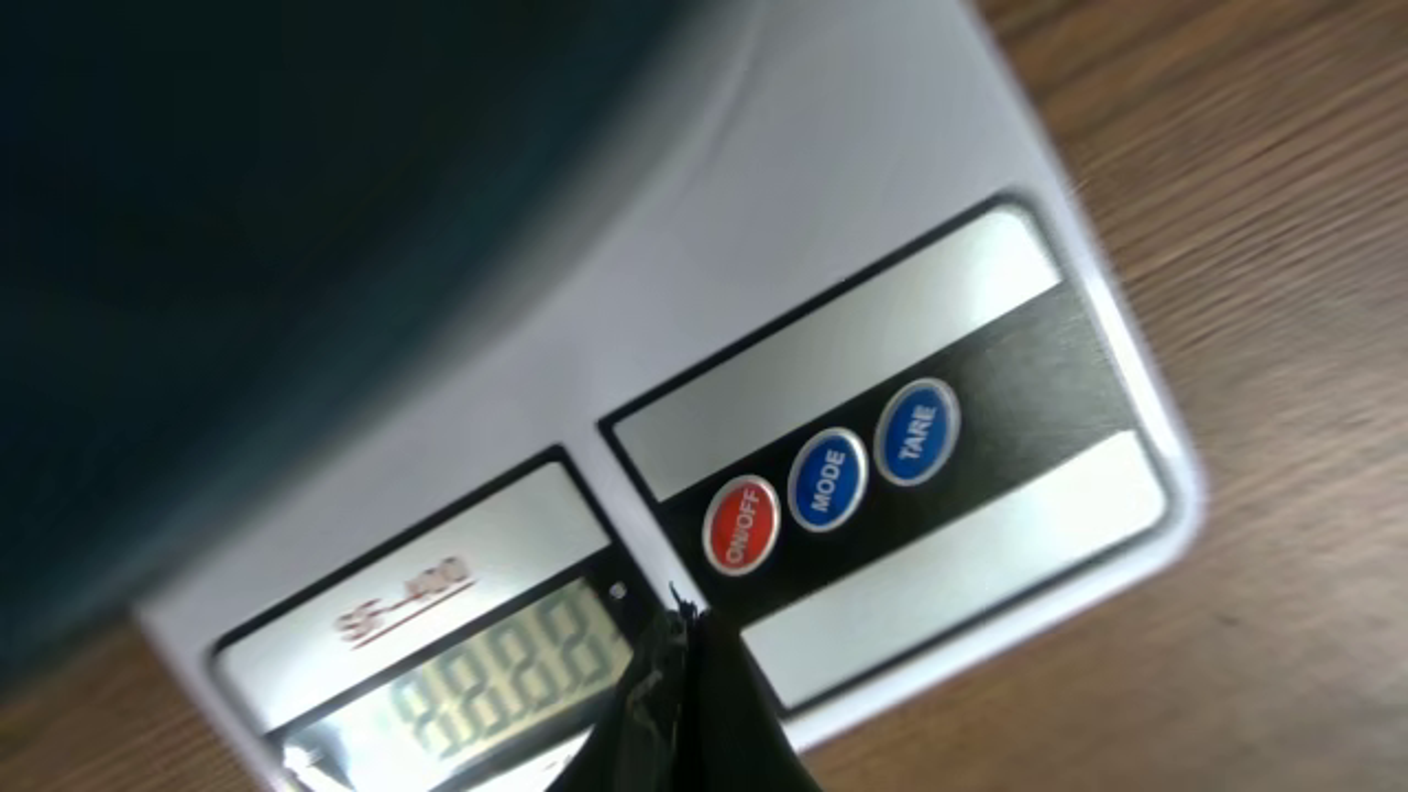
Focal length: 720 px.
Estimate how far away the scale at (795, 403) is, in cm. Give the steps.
Physical size ~ 15.4 cm
Edges: (179, 675), (1080, 215)
Apparent size = sqrt((1080 - 179)**2 + (675 - 215)**2) = 1012 px
Distance = focal length * physical size / apparent size = 720 * 15.4 / 1012 = 11.0 cm
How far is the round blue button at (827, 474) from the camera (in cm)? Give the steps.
Physical size ~ 1.5 cm
Edges: (827, 430), (827, 529)
Apparent size = 529 - 430 = 99 px
Distance = focal length * physical size / apparent size = 720 * 1.5 / 99 = 10.9 cm
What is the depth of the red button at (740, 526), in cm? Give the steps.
Physical size ~ 1.5 cm
Edges: (740, 478), (740, 575)
Apparent size = 575 - 478 = 97 px
Distance = focal length * physical size / apparent size = 720 * 1.5 / 97 = 11.1 cm
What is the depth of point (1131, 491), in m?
0.104
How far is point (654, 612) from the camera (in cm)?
10.9
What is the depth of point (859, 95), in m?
0.097
